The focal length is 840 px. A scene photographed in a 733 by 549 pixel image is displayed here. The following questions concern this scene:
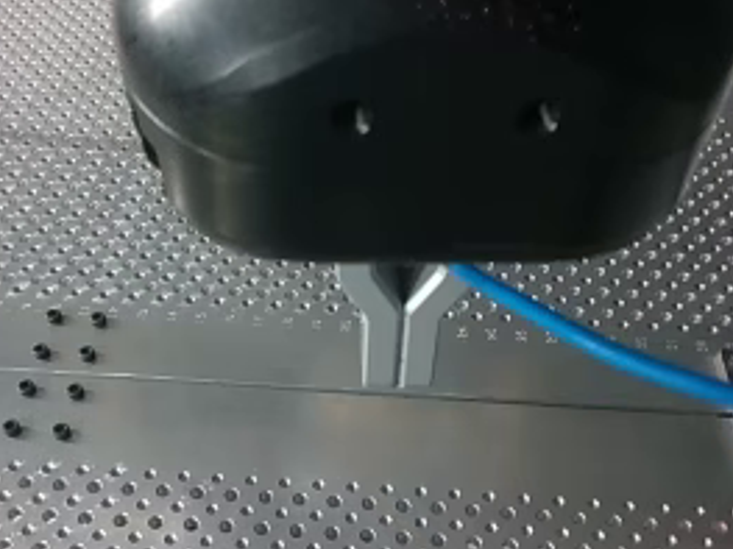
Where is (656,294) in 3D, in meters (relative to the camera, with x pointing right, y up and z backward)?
(0.206, -0.014, -0.612)

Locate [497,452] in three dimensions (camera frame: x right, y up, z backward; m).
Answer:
(0.080, -0.108, -0.512)

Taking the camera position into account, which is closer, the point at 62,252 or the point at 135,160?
the point at 62,252

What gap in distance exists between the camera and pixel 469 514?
0.486 m

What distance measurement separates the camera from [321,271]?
24.06 inches

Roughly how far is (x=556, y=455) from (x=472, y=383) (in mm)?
70

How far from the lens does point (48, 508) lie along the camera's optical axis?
47.1cm

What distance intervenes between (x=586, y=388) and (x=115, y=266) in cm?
33.7

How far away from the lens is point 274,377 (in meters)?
0.544

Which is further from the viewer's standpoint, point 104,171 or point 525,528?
point 104,171

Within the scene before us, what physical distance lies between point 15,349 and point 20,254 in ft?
0.294

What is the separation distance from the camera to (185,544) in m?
0.460

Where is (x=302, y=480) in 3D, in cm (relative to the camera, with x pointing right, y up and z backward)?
(-3.8, -12.2, -49.2)

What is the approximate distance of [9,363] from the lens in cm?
54.0

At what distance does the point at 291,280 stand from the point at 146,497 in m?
0.191

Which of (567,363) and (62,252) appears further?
(62,252)

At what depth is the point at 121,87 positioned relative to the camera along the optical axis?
2.477ft

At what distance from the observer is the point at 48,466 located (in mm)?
491

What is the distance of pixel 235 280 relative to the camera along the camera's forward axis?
0.601 metres

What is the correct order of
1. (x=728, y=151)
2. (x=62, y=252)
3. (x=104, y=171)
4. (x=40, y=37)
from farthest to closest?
(x=40, y=37), (x=728, y=151), (x=104, y=171), (x=62, y=252)

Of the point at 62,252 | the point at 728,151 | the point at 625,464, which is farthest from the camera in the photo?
the point at 728,151

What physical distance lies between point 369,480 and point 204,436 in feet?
0.342

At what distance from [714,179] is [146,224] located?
17.83 inches
